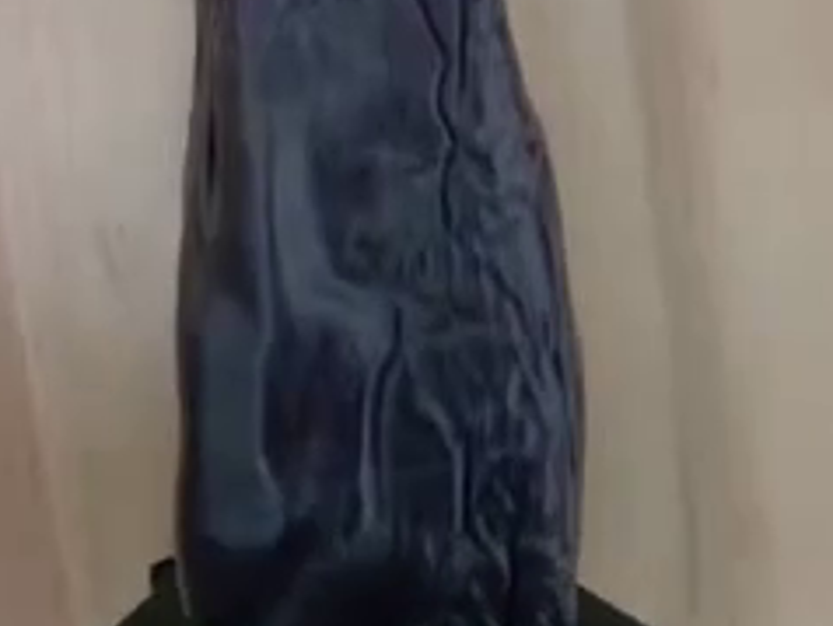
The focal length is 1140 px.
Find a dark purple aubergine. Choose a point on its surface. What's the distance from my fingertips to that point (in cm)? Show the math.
Where the fingertips would meet: at (377, 608), depth ~ 10.9 cm
Dark purple aubergine: at (372, 319), depth ~ 7.2 cm
Ahead = object depth - fingertip depth = 7.2 - 10.9 = -3.7 cm
Right of the fingertips ~ -0.4 cm
Down from the fingertips ~ -2.5 cm
Straight-line distance = sqrt(ahead**2 + right**2 + down**2) = sqrt((-3.7)**2 + (-0.4)**2 + (-2.5)**2) = 4.5 cm
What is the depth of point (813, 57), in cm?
10.2
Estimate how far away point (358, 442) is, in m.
0.07
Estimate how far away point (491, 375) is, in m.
0.07
